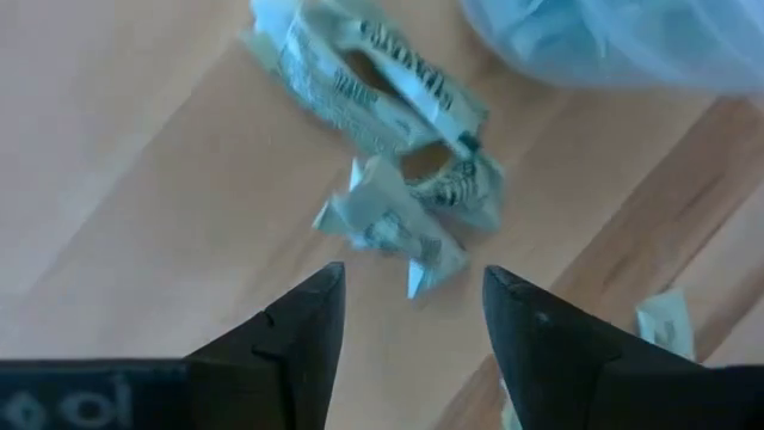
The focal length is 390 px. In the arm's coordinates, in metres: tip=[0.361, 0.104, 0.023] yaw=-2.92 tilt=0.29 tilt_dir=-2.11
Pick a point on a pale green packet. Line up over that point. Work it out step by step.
Pale green packet: at (375, 214)
Where the gripper would land: (407, 272)
Gap right in the picture ≈ -0.014 m
Gap up in the picture ≈ 0.022 m
Picture right, in the arm's axes = (cos(yaw), sin(yaw)) = (cos(-2.92), sin(-2.92)) = (-0.976, -0.220)
Picture up, in the arm's axes = (-sin(yaw), cos(yaw)) = (0.220, -0.976)
Move = gap right * picture right + gap up * picture up = -0.014 * (-0.976, -0.220) + 0.022 * (0.220, -0.976) = (0.019, -0.018) m
Target = tip + move = (0.361, 0.104) + (0.019, -0.018) = (0.380, 0.086) m
Length of the move = sqrt(0.019^2 + (-0.018)^2) = 0.026 m
Lined up before moving (within 0.02 m)? 0.026 >= 0.02, so no
